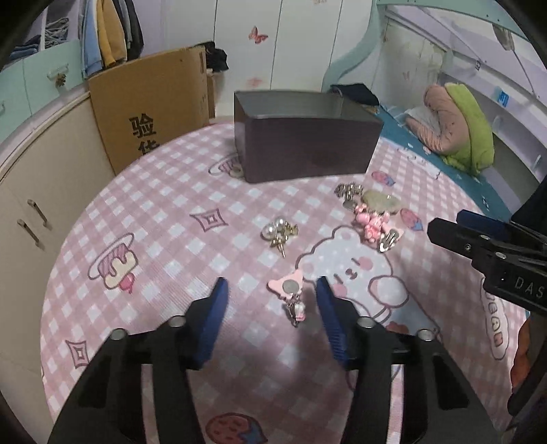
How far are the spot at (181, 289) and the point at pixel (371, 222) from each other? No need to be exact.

Estimated: 16 centimetres.

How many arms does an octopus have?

Eight arms

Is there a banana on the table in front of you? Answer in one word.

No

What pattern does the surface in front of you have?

It has a fine pink check with scattered cartoon prints.

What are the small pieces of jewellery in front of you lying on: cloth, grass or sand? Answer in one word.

Cloth

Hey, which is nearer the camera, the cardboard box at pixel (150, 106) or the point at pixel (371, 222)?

The point at pixel (371, 222) is in front.

